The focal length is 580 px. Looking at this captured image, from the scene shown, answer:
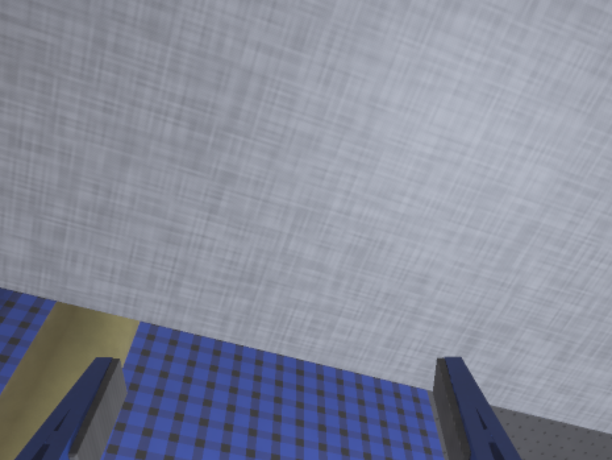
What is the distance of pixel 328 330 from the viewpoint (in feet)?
1.285

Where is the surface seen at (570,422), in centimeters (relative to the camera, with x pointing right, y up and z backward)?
(20.5, -14.9, -44.0)

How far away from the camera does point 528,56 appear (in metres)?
0.300

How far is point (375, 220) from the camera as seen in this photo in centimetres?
34.9

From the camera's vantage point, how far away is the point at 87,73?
30.4 centimetres

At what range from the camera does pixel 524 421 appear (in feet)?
4.448

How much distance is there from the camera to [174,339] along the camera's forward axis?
83.5 centimetres

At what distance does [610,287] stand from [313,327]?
0.199 m

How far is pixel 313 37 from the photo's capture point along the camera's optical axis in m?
0.295

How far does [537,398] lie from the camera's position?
427 mm

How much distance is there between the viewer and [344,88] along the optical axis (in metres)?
0.308

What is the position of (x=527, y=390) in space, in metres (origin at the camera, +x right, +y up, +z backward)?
(0.164, -0.119, -0.422)

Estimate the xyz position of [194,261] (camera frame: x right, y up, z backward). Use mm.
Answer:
(-70, -20, -363)
